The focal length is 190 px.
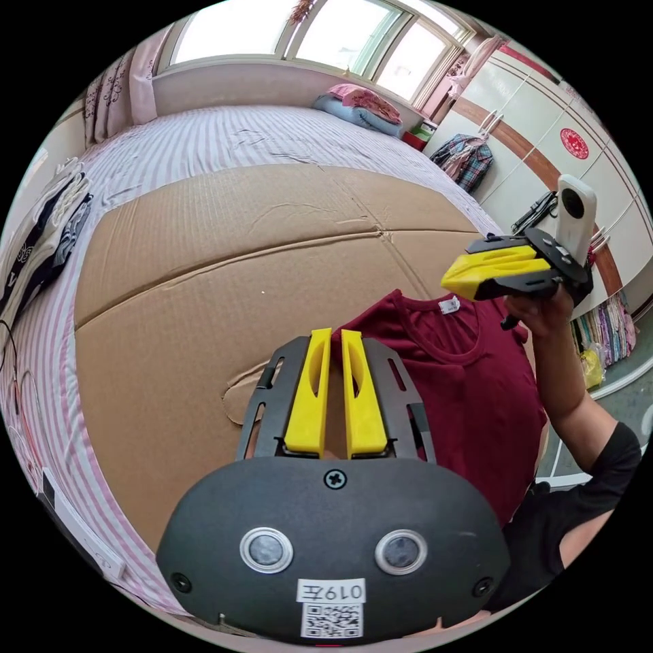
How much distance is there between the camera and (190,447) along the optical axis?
0.615ft

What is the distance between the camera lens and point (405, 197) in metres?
0.656

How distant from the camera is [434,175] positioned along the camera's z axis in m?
1.271

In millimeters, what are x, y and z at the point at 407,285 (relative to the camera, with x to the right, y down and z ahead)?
(182, -106, 419)

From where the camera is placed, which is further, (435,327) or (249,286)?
(435,327)

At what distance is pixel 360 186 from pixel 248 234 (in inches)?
18.55

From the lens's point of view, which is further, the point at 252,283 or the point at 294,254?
the point at 294,254

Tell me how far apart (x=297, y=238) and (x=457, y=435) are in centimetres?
52.0

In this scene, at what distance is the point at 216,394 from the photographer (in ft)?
0.746

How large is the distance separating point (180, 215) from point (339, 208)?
0.402 meters

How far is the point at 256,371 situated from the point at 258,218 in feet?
1.076

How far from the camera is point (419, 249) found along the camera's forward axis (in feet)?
1.661

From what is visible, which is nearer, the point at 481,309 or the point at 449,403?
the point at 449,403

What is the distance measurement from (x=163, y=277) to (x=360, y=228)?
45.4cm

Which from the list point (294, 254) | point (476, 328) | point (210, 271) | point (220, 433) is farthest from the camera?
point (476, 328)

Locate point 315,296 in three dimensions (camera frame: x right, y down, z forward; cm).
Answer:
(-2.3, -6.0, 33.2)

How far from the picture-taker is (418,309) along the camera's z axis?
38.9 centimetres

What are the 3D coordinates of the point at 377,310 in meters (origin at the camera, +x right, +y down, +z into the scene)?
(0.087, -0.037, 0.338)

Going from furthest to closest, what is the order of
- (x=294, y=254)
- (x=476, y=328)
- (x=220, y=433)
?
(x=476, y=328) → (x=294, y=254) → (x=220, y=433)

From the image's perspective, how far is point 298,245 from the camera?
1.199ft

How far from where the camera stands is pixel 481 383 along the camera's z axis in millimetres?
365

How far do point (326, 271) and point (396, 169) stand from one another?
1.165m

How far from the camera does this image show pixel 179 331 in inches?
9.41
